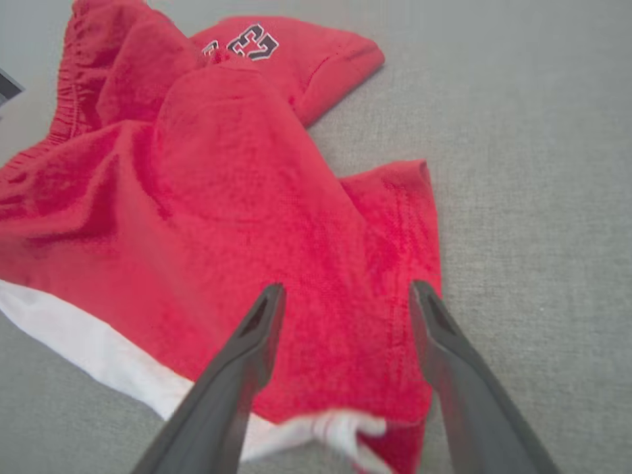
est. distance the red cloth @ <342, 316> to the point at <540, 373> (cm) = 7
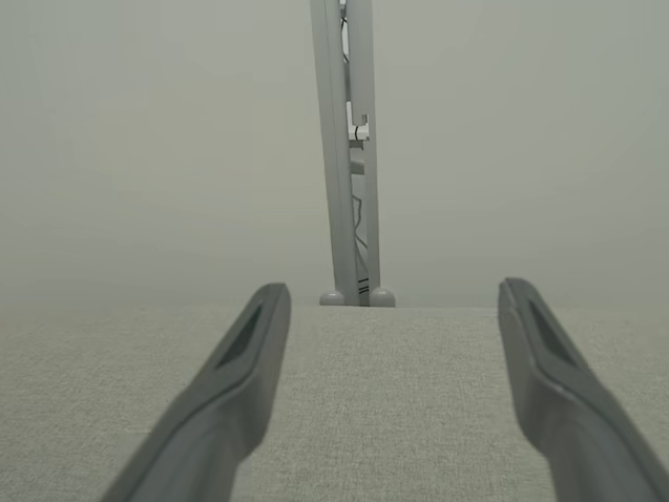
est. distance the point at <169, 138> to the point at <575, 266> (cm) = 59
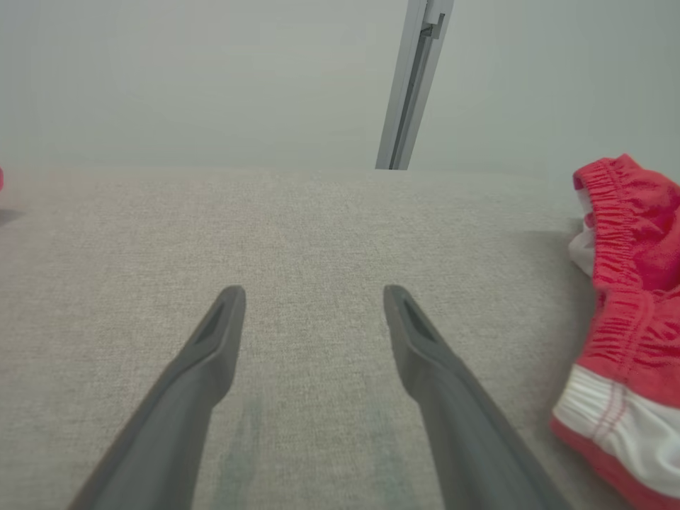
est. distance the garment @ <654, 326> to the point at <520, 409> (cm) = 6
